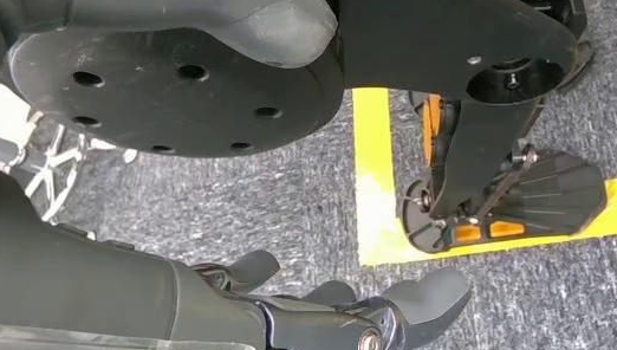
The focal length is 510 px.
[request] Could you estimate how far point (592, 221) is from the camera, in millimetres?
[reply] 560
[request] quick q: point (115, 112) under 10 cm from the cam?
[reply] No
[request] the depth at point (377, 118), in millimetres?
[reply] 776
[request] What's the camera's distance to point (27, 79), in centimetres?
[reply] 16
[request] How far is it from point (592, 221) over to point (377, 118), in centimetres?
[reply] 33
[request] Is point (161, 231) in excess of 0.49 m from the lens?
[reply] Yes
